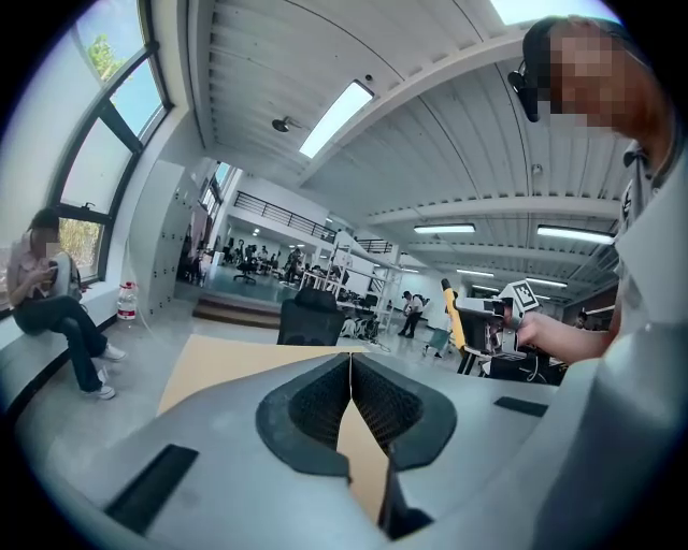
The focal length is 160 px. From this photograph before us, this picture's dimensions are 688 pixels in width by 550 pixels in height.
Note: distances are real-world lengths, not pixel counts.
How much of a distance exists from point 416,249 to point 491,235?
200.0cm

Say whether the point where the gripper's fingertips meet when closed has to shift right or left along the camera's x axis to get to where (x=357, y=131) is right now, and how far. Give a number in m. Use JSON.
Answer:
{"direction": "right", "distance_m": 0.104}

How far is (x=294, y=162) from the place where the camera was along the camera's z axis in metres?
2.43

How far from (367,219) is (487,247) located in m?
3.05

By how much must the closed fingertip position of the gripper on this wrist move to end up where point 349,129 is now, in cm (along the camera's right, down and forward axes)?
(2.6, -157.8, 125.4)

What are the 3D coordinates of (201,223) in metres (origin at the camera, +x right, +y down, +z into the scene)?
(-2.748, -0.975, 2.414)

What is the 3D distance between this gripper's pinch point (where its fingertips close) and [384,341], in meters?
3.86

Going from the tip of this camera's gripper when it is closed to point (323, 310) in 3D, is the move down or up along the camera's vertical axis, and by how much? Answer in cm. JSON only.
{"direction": "down", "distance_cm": 24.1}

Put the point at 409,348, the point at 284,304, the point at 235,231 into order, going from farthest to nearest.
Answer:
the point at 235,231 → the point at 409,348 → the point at 284,304

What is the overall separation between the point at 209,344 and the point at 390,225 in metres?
4.13

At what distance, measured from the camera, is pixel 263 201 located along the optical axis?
424.4 centimetres

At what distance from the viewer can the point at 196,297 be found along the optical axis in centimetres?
214.3

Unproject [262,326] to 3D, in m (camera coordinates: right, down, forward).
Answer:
(-1.389, 0.845, 2.468)

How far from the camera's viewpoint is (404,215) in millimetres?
3090

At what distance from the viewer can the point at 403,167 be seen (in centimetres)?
193.7

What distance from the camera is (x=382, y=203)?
3121mm

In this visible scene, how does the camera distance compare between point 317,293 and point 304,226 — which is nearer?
point 317,293

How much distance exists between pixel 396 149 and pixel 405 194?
1008 millimetres

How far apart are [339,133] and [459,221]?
8.684 ft

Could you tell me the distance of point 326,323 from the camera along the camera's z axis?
4.140 feet

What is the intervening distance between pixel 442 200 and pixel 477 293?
4.03 metres

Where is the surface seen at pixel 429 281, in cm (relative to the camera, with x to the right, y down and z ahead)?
(259.4, 21.2, 478.7)

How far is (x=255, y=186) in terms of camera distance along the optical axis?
4.07 m

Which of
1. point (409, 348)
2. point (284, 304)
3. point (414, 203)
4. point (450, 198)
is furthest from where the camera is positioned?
point (409, 348)

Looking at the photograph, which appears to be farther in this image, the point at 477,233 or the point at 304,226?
the point at 304,226

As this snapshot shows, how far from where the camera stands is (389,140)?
1559 millimetres

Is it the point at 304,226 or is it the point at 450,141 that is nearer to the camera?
the point at 450,141
